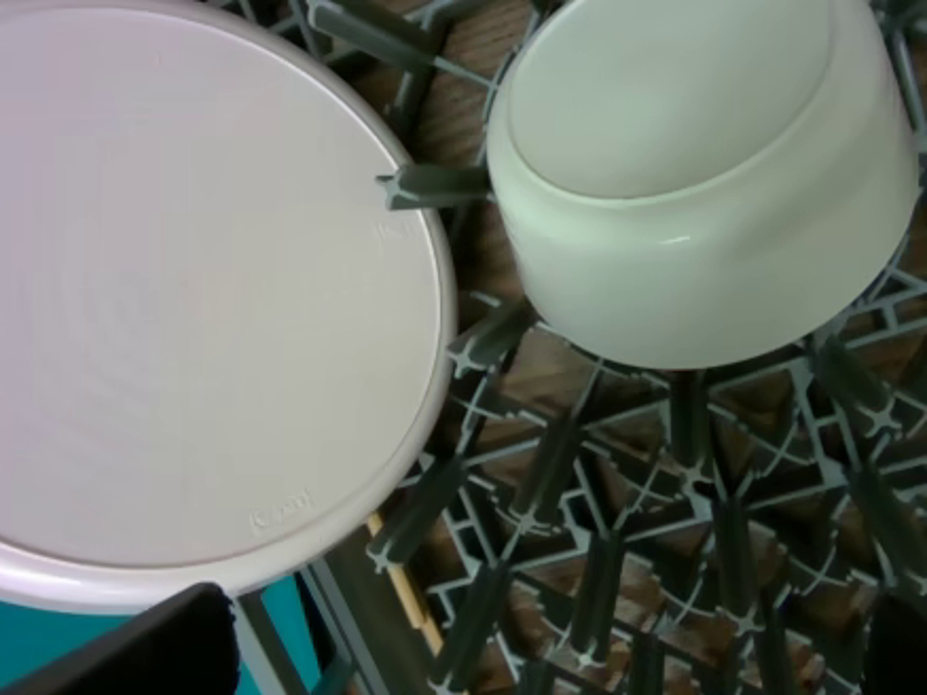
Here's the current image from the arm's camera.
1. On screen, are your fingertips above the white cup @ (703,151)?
No.
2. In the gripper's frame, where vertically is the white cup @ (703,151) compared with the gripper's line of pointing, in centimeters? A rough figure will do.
5 cm up.
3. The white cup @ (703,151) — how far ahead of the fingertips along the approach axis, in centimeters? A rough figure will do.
9 cm.
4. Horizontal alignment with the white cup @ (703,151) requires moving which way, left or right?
Right.
